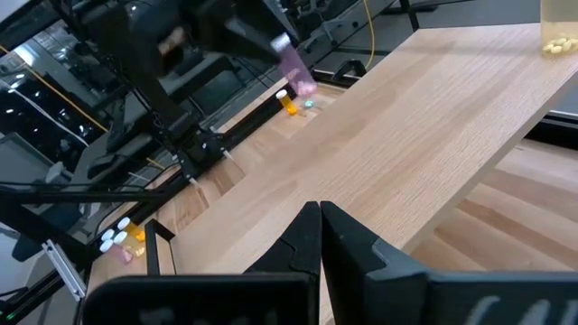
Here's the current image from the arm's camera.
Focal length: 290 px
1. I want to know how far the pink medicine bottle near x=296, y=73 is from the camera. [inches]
Roughly 11.5 inches.
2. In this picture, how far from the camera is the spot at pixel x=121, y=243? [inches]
About 22.9 inches from the camera.
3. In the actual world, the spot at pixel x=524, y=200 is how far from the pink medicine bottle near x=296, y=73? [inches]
Around 11.0 inches.
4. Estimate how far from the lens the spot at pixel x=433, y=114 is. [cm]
The depth is 25.5 centimetres.
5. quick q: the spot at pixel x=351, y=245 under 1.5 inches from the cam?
No
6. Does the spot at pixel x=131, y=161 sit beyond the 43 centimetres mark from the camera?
Yes
